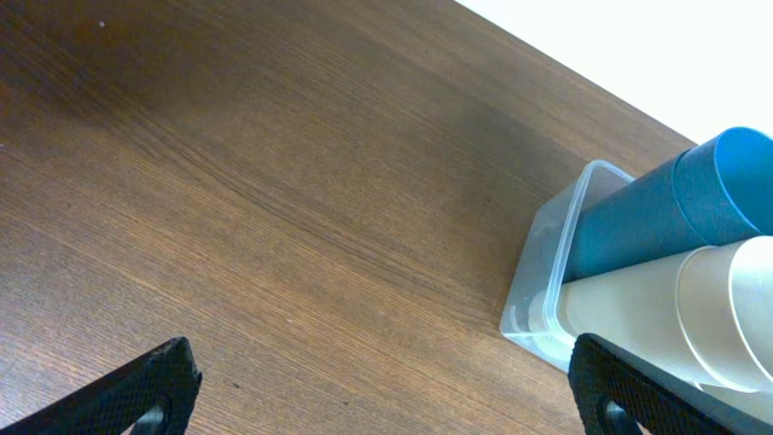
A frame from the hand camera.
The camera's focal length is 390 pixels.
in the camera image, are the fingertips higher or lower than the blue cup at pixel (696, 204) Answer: Lower.
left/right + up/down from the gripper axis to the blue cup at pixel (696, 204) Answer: 8.4 inches to the right; 1.5 inches down.
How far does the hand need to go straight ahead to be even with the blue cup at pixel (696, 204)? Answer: ~6.8 inches.
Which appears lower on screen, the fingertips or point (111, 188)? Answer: The fingertips.
